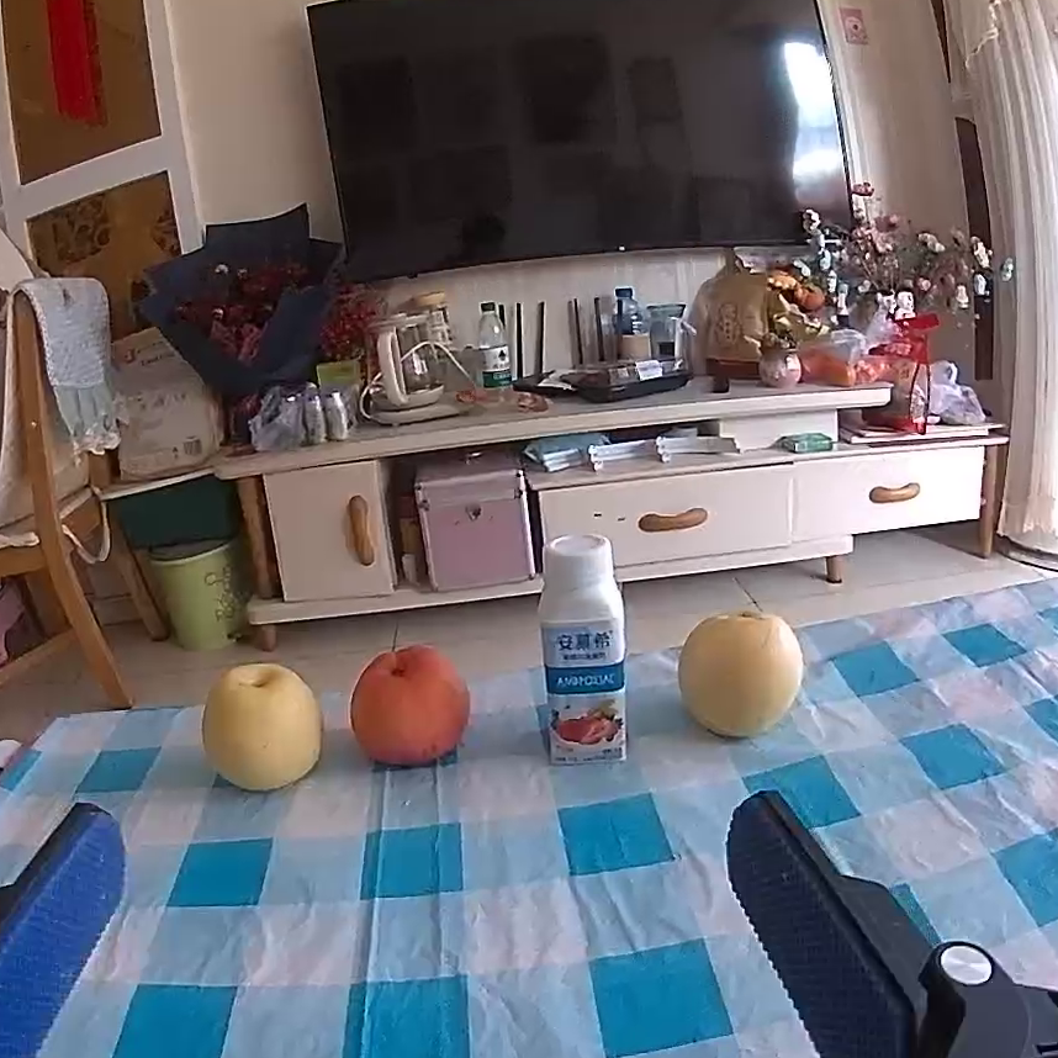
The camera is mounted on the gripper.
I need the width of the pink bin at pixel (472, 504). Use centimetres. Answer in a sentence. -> The true width of the pink bin at pixel (472, 504) is 20.7 centimetres.
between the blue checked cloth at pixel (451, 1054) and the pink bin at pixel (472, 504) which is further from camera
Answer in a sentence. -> Comparing the blue checked cloth at pixel (451, 1054) with the pink bin at pixel (472, 504), the object at greater depth is the pink bin.
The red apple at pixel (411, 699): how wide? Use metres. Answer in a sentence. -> From the image, the width of the red apple at pixel (411, 699) is estimated at 0.073 metres.
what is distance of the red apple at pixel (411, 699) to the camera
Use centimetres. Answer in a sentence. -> The estimated depth of the red apple at pixel (411, 699) from the camera is 45.3 centimetres.
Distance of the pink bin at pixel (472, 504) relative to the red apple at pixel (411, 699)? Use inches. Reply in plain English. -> Straight-line distance, the red apple at pixel (411, 699) to the pink bin at pixel (472, 504): 41.0 inches.
